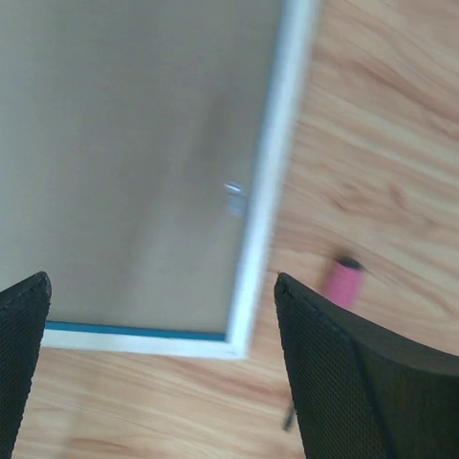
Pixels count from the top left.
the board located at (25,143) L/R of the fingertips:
left
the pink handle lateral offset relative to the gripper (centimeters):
13.2 right
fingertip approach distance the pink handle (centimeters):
8.7
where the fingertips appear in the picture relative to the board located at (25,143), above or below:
below
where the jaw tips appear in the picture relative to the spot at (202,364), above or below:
above
